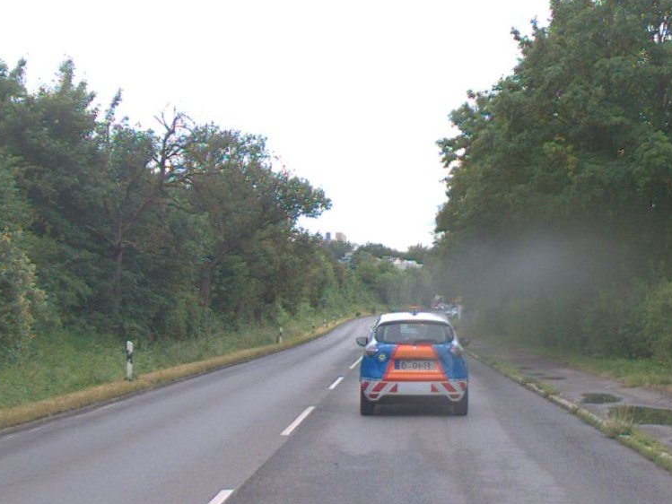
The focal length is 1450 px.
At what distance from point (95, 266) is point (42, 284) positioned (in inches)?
94.9

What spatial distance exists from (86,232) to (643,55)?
19.7m

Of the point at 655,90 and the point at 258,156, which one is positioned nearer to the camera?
the point at 655,90

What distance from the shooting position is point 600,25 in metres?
47.5

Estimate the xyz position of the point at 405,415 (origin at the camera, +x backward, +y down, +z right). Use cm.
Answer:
(-2372, 256, 114)

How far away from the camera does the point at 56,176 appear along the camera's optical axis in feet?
162

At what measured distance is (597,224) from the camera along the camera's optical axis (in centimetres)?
4779

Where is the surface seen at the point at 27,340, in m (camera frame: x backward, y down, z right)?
(-38.68, 2.23, -8.09)

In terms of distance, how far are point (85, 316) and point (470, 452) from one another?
111 feet

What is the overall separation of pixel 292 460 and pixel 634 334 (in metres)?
24.7

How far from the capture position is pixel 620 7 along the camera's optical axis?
4675 cm

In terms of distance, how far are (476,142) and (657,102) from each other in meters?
16.4

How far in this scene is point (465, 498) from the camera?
41.1ft

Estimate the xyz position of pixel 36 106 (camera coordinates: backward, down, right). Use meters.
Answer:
(-49.27, -4.61, -9.94)

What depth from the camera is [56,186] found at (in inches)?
1903

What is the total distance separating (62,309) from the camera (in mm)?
47845

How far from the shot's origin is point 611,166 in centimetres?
4600

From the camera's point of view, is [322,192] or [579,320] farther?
[322,192]

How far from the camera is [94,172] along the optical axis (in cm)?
5065

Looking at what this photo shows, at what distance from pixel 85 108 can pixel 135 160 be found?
13.4ft
